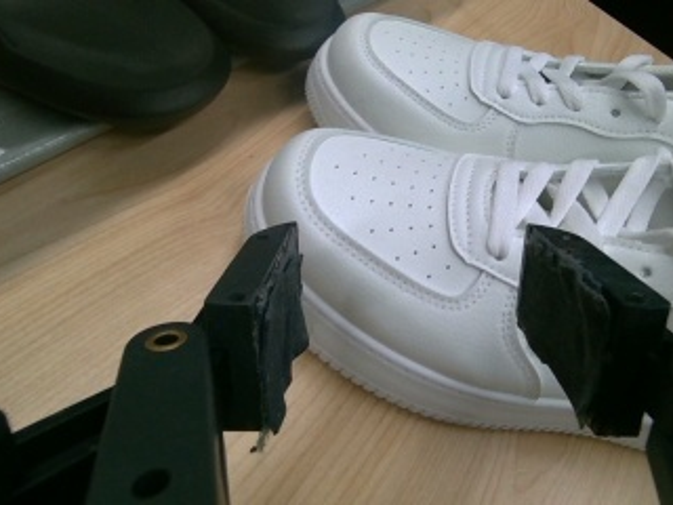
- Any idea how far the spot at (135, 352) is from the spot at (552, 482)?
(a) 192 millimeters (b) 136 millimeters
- (a)
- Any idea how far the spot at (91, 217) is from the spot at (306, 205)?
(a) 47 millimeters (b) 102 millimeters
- (b)
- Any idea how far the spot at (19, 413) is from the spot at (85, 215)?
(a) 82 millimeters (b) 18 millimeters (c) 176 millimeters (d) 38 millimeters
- (a)
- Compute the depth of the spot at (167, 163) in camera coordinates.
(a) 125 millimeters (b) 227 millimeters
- (b)
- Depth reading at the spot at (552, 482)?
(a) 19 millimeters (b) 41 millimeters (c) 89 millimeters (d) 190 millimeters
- (d)
